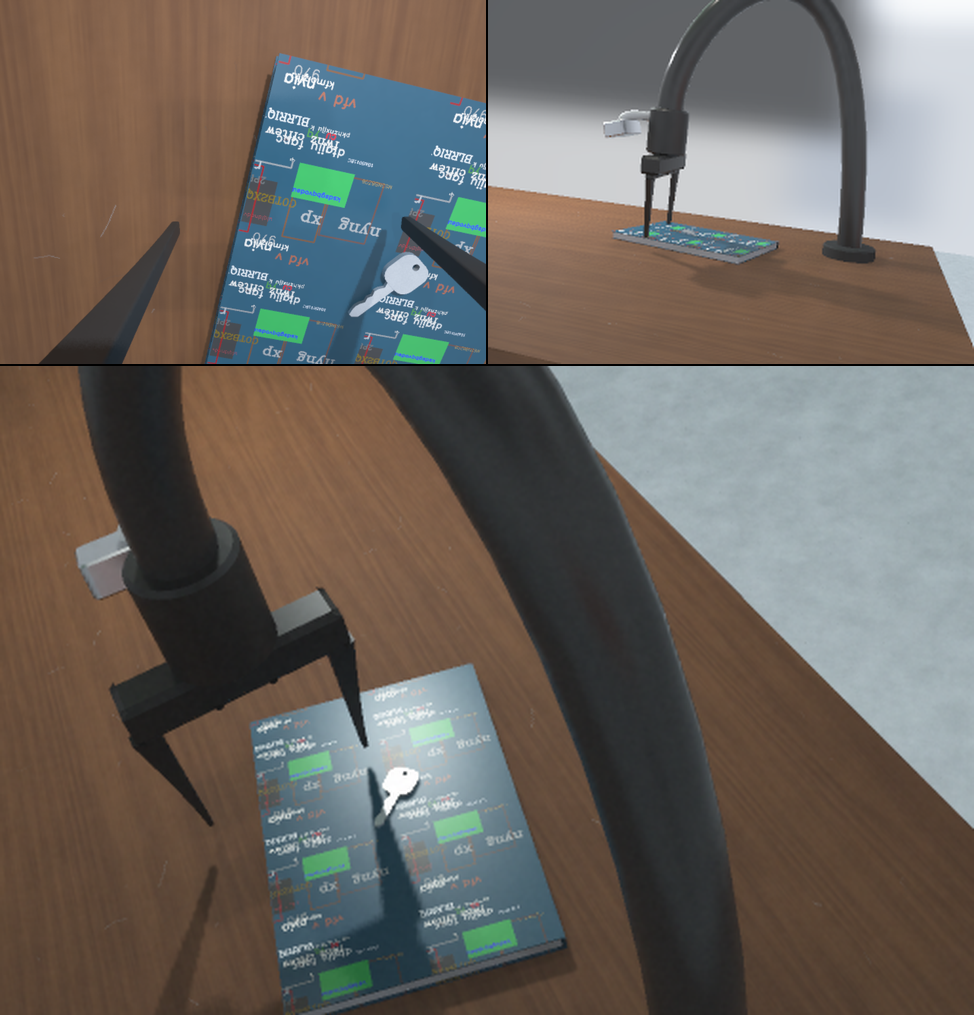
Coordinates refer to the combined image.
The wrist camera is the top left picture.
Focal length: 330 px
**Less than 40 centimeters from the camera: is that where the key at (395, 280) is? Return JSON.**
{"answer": true}

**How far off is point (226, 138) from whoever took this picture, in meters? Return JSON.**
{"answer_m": 0.170}

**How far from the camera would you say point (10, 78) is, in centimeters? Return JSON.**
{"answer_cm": 16.0}

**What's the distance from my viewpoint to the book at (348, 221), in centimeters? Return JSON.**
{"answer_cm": 17.1}

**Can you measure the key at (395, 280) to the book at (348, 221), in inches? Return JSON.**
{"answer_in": 1.7}

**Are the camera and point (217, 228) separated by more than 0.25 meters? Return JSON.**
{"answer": false}

